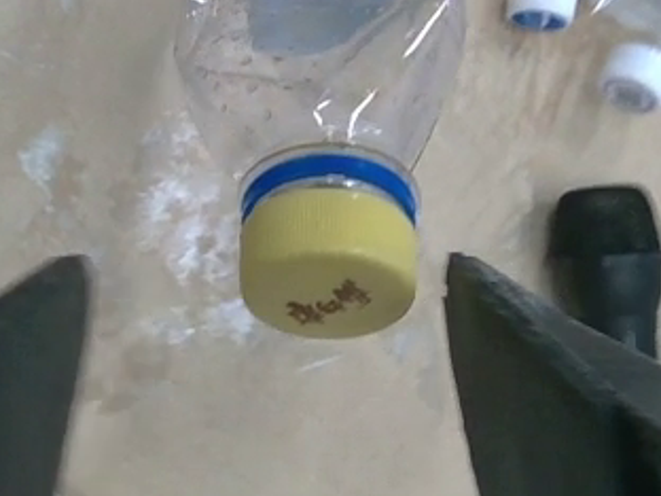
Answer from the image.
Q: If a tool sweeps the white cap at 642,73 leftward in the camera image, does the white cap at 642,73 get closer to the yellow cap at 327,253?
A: yes
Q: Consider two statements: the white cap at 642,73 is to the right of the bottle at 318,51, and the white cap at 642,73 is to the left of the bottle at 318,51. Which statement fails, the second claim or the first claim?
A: the second claim
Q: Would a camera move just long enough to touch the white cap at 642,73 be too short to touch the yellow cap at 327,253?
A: no
